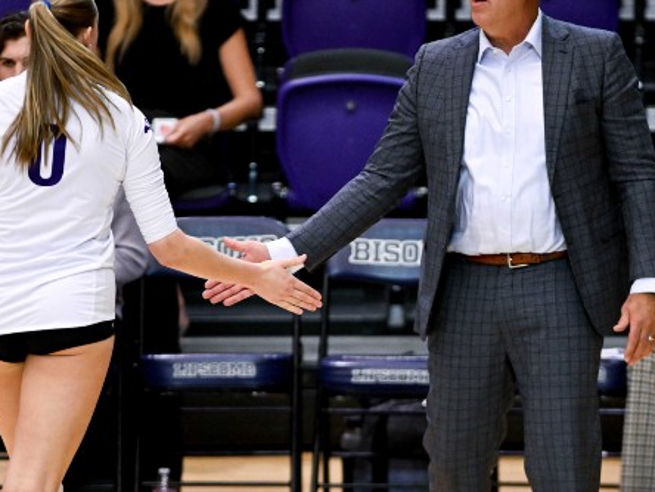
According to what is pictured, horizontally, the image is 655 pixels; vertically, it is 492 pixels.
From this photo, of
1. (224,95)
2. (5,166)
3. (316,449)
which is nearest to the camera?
(5,166)

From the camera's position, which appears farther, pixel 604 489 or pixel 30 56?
pixel 604 489

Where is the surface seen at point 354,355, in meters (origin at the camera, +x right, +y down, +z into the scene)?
(0.09, 0.37, 11.56)

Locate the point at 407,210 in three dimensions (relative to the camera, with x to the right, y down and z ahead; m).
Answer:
(0.32, -0.14, 13.55)

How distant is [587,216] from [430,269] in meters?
0.40

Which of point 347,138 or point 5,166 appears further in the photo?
point 347,138

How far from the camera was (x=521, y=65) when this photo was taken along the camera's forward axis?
7.67m

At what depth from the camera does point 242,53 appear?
13472 millimetres

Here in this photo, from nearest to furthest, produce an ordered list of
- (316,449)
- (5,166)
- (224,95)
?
(5,166)
(316,449)
(224,95)

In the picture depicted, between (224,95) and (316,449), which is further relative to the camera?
(224,95)

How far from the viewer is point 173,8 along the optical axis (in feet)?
43.6

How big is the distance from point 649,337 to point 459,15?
30.3 feet

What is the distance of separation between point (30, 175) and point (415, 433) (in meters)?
5.00

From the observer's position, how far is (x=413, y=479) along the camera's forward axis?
465 inches

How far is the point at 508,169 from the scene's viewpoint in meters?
7.57

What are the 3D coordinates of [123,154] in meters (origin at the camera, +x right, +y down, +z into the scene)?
(-0.42, -0.19, 7.14)

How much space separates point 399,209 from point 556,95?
608 cm

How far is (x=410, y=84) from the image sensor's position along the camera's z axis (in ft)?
26.1

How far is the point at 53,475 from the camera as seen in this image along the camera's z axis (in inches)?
280

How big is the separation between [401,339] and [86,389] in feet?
20.2

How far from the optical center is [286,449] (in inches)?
542

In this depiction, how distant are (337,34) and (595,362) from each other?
24.4 feet

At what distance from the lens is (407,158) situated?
7.95 meters
